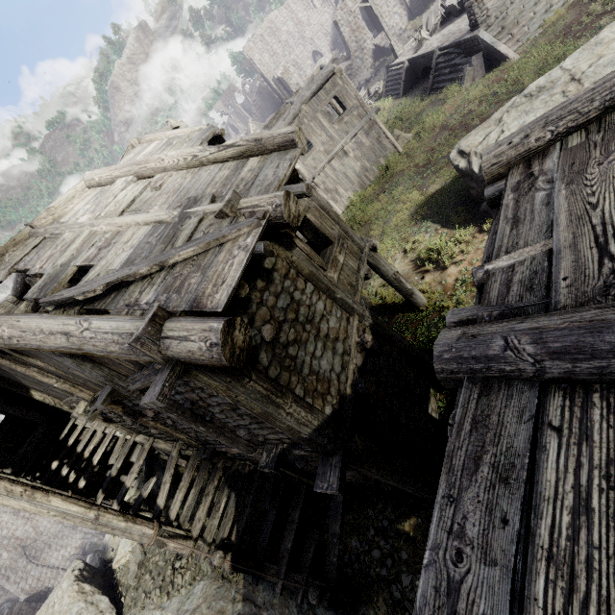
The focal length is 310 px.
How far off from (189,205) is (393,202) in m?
11.2

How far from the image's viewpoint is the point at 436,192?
40.5 feet

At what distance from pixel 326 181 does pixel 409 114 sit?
7474 millimetres

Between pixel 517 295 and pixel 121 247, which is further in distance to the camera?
pixel 121 247

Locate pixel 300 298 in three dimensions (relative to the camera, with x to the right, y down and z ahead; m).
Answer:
(-0.13, -0.17, 5.56)

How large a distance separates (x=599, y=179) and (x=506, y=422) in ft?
5.64

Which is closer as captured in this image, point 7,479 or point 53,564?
point 7,479

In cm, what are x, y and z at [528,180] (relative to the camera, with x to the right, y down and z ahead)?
(188, -109, 262)

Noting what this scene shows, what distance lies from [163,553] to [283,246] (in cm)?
1306

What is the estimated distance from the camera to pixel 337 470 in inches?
183

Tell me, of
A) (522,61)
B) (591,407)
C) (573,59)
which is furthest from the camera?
(522,61)

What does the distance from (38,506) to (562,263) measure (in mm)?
8898

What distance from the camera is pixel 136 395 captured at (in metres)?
5.44

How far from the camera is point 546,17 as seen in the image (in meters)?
14.0

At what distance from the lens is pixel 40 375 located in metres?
6.41

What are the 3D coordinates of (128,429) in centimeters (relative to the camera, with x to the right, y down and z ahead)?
(-539, 365, 924)

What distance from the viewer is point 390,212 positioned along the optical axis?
46.6ft

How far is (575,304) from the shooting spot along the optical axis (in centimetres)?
169

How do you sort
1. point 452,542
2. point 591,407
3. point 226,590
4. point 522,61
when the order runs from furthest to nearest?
1. point 522,61
2. point 226,590
3. point 452,542
4. point 591,407

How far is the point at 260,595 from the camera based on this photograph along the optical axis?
8.01 m

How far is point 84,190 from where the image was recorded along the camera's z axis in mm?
8055

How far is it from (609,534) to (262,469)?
18.0ft

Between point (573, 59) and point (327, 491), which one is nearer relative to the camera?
point (327, 491)
